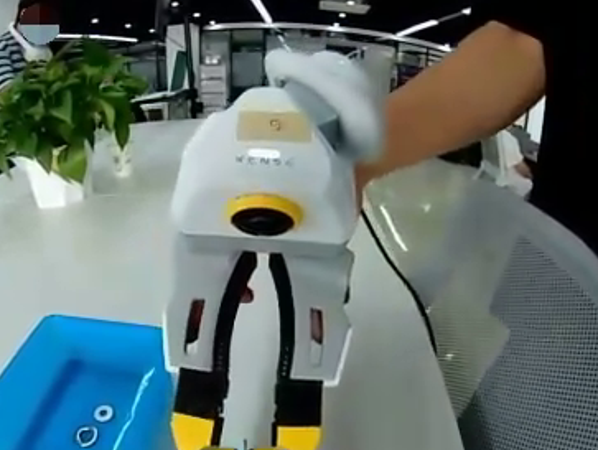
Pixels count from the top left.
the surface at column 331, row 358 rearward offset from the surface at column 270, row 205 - 3.9 cm
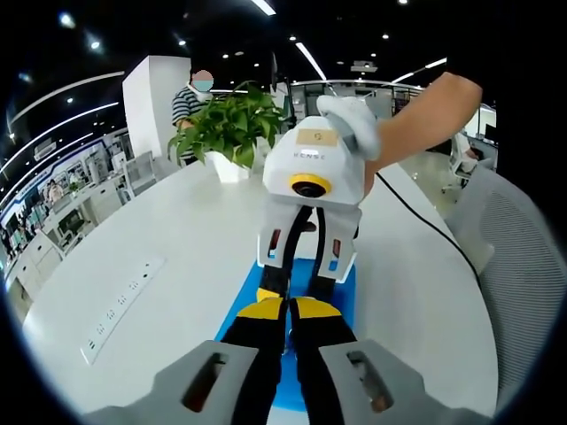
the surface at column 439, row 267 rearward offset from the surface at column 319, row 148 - 11.4 cm
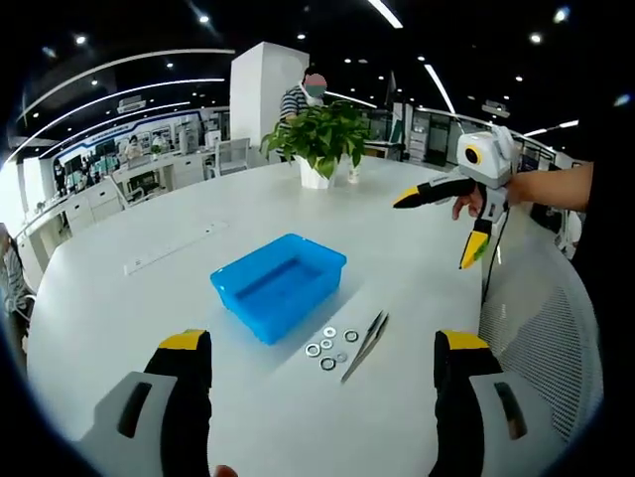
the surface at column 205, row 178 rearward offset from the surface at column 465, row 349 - 224.6 cm
